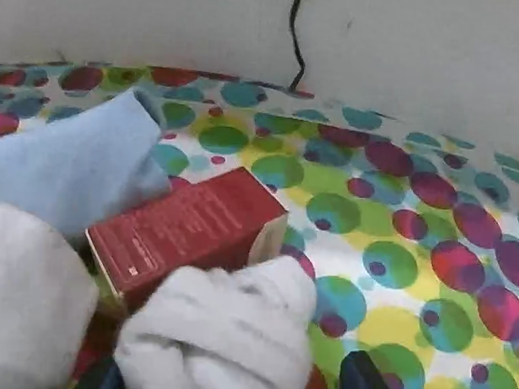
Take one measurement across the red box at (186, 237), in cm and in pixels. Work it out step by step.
Real span ~ 6.2 cm
Endpoints: (100, 270), (279, 203)
Span in pixels = sqrt((279 - 100)**2 + (270 - 203)**2) = 191 px
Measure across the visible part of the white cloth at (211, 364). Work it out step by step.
Real span ~ 4.9 cm
Endpoints: (122, 374), (310, 354)
Span in pixels = sqrt((310 - 122)**2 + (374 - 354)**2) = 189 px
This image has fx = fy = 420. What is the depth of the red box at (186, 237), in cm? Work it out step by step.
Depth = focal length * real span / span in pixels = 420 * 6.2 / 191 = 13.6 cm
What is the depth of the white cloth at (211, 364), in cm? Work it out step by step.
Depth = focal length * real span / span in pixels = 420 * 4.9 / 189 = 10.9 cm
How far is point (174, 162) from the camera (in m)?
0.192
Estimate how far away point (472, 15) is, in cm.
17.6
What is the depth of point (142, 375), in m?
0.098
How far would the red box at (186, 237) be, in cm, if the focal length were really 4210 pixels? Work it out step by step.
Depth = focal length * real span / span in pixels = 4210 * 6.2 / 191 = 136.7 cm
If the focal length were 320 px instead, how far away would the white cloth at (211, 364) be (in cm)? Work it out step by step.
Depth = focal length * real span / span in pixels = 320 * 4.9 / 189 = 8.3 cm
